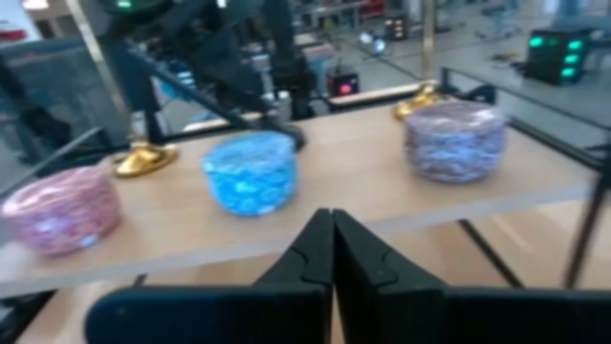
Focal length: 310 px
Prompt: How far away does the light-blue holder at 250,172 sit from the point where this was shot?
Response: about 0.6 feet

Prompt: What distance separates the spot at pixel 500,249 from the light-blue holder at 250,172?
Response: about 1.0 feet

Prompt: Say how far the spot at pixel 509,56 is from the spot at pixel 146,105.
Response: about 14.4 feet

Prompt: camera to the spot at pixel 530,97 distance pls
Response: about 8.7 feet

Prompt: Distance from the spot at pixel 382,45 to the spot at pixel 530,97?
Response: about 9.7 feet

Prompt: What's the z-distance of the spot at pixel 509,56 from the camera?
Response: about 12.4 feet

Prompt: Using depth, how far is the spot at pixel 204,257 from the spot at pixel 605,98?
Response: about 11.7 feet

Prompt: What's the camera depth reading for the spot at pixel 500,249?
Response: about 1.1 feet

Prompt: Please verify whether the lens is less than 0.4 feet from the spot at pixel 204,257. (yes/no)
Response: no

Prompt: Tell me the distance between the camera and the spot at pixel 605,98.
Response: about 8.4 feet

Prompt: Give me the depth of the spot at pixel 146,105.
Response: about 2.3 feet

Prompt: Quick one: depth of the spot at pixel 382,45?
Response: about 16.9 feet

